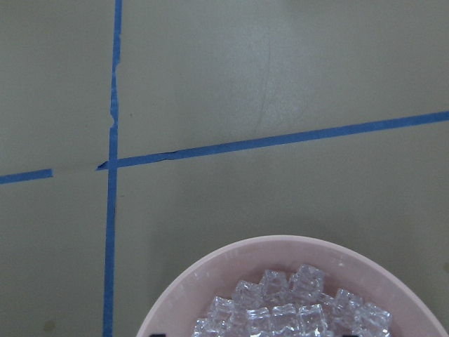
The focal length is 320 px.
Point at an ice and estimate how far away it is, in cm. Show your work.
Pixel: (311, 316)
Edges: (299, 323), (325, 319)
Apparent span = √((325 − 299)² + (323 − 319)²) = 26 px
Real span ≈ 2.0 cm
Distance = focal length × real span ÷ apparent span = 320 × 2.0 ÷ 26 = 24.6 cm
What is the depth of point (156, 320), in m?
0.215
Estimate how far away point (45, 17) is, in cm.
44.8
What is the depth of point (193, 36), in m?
0.399
